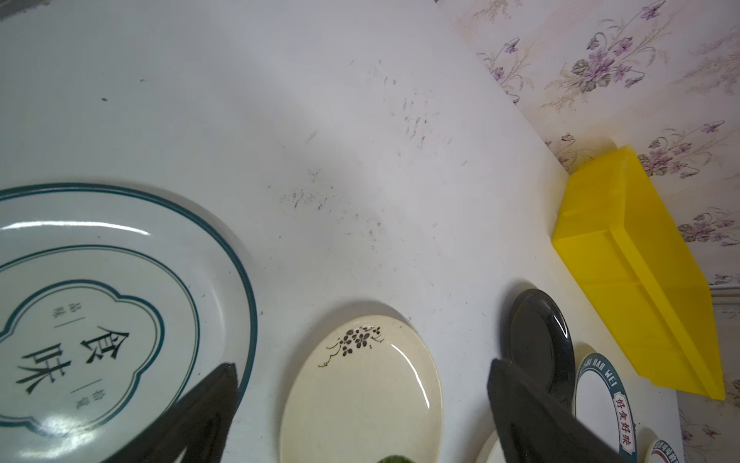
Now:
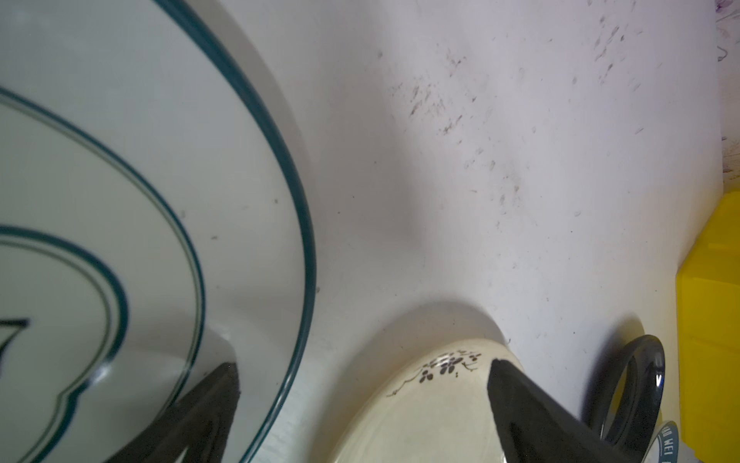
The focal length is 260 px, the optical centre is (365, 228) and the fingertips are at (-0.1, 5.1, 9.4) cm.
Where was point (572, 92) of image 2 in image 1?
[400, 160]
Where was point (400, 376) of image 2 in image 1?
[320, 348]
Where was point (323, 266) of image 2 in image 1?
[260, 298]
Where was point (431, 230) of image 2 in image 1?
[326, 262]
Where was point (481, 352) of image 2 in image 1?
[379, 326]
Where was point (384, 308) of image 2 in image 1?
[306, 314]
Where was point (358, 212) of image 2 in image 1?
[276, 265]
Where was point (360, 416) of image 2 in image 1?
[301, 382]
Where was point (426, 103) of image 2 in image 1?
[303, 199]
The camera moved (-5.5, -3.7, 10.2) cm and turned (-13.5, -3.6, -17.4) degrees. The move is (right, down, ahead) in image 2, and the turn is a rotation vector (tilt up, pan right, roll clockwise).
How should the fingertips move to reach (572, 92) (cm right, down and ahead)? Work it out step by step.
Match in image 1: (400, 160)
Lens distortion: small
Corrected for the turn = (400, 160) rotated by (13.5, 3.6, 17.4) degrees = (451, 107)
Parallax in x = 451 - 572 = -121 px
Pixels from centre = 451 - 365 = 86 px
Depth = (focal length * move right - pixels from centre * move ahead) / parallax = (260 * (-5.5) - 86 * 10.2) / (-121) = (-1430 - 877.2) / (-121) = -2307.2 / (-121) = 19.1 cm
Right of the camera ~ 15.3 cm
Down from the camera ~ -9.3 cm
From the fingertips = (right, down, depth) - fingertips = (15.3, -9.3, 19.1) - (-0.1, 5.1, 9.4) = (15.4, -14.4, 9.7) cm
Between the fingers? no
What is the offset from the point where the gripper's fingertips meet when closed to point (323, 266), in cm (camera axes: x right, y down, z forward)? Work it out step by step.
Match in image 1: (260, 298)
Lens distortion: small
Corrected for the turn = (260, 298) rotated by (13.5, 3.6, 17.4) degrees = (274, 205)
Parallax in y = 205 - 266 = -61 px
Pixels from centre = 205 - 228 = -23 px
Depth = (focal length * move down - pixels from centre * move ahead) / parallax = (260 * (-3.7) - (-23) * 10.2) / (-61) = (-962 - (-234.6)) / (-61) = -727.4 / (-61) = 11.9 cm
Right of the camera = (x - centre x) * depth / focal length = (323 - 365) * 11.9 / 260 = -1.9 cm
Down from the camera = (y - centre y) * depth / focal length = (266 - 228) * 11.9 / 260 = 1.7 cm
From the fingertips = (right, down, depth) - fingertips = (-1.9, 1.7, 11.9) - (-0.1, 5.1, 9.4) = (-1.8, -3.4, 2.5) cm
Between the fingers? no
